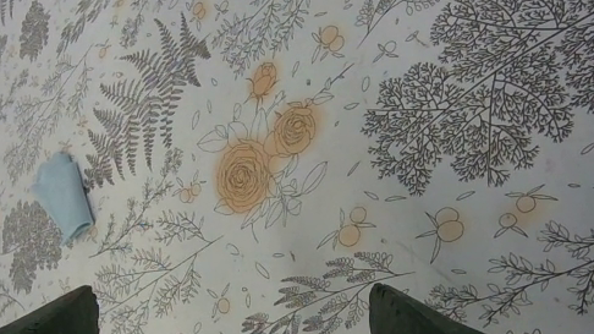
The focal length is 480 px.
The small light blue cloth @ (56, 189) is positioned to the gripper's left.
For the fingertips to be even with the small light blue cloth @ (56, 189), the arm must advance 205 millimetres.
